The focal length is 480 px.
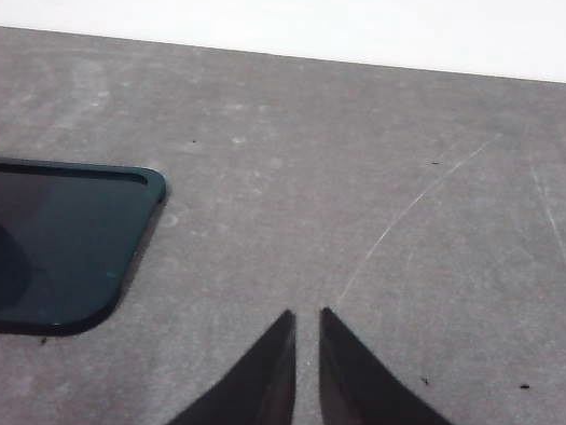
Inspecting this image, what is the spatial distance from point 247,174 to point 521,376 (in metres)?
0.249

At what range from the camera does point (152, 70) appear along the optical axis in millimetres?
591

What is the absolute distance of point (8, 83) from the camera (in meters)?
0.523

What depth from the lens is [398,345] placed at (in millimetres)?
267

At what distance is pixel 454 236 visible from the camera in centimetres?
35.6

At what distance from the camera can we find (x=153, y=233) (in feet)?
1.094

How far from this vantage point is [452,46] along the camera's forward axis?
659mm

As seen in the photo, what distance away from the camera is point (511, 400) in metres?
0.243

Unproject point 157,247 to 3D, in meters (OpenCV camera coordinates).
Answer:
(-0.081, 0.023, 0.322)

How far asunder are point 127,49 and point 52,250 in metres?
0.421

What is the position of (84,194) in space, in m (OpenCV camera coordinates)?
(-0.143, -0.013, 0.359)

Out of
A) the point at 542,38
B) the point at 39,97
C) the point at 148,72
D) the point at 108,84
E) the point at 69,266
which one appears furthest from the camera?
the point at 542,38

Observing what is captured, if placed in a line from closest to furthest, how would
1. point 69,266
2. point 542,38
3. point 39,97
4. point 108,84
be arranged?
point 69,266, point 39,97, point 108,84, point 542,38

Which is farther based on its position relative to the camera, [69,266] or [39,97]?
[39,97]

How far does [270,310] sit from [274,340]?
0.596ft

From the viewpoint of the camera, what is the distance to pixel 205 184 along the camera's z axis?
39.0 cm

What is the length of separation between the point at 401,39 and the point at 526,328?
0.483 metres

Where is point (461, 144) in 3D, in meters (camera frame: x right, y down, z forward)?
(0.184, -0.070, 0.492)

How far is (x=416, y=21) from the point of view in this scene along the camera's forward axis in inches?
25.38

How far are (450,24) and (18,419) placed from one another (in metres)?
0.642

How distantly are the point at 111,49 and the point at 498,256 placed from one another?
0.540 m

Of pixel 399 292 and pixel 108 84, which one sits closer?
pixel 399 292

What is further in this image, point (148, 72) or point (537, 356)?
point (148, 72)
